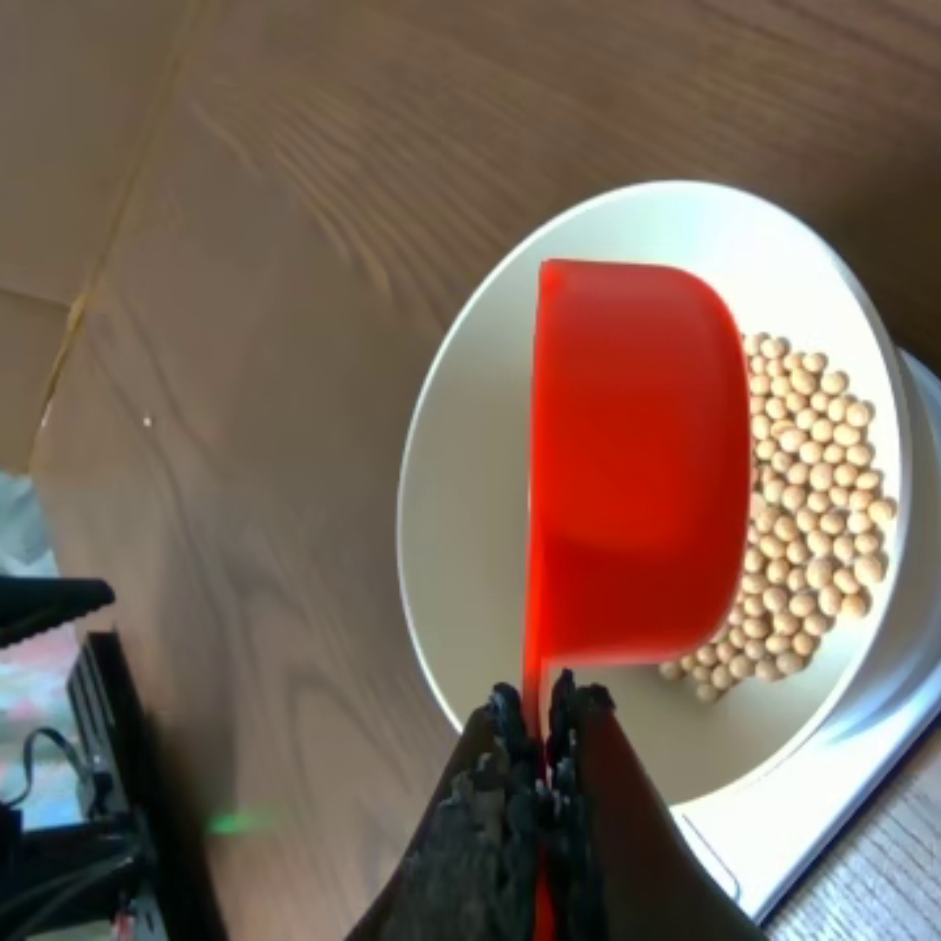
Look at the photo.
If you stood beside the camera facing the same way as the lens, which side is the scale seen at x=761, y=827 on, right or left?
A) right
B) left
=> A
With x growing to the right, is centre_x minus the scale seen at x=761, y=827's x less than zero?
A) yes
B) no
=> A
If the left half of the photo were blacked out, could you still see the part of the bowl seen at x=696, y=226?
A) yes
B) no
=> A
